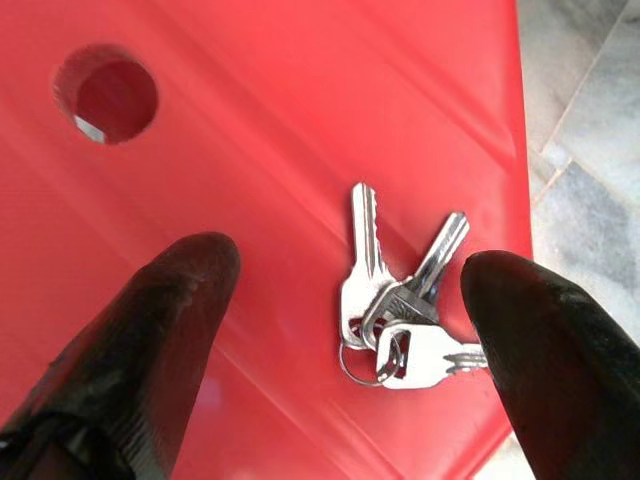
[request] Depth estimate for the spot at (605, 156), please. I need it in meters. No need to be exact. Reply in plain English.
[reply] From the viewpoint of this photo, the spot at (605, 156) is 0.58 m away.
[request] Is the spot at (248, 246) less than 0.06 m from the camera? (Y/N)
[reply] N.
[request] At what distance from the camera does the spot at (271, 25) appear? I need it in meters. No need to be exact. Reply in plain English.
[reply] Looking through the camera, the spot at (271, 25) is about 0.12 m away.
